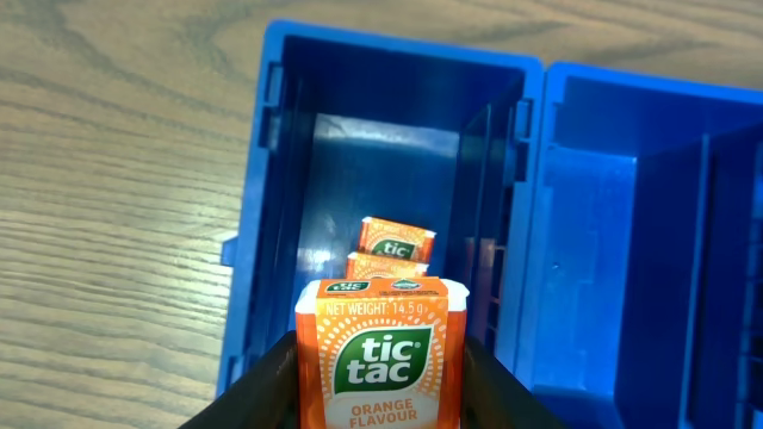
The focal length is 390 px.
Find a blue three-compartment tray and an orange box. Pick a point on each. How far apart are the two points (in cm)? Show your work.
Blue three-compartment tray: at (576, 171), depth ≈ 21.3 cm
Orange box: at (390, 238), depth ≈ 17.9 cm
Offset across the image ≈ 11.1 cm
Depth offset = 21.3 - 17.9 = 3.4 cm
Straight-line distance = sqrt(offset across the image^2 + depth offset^2) = sqrt(11.1^2 + 3.4^2) = 11.6 cm
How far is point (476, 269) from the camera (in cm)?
16.2
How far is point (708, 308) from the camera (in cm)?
16.4
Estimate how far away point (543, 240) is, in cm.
13.3
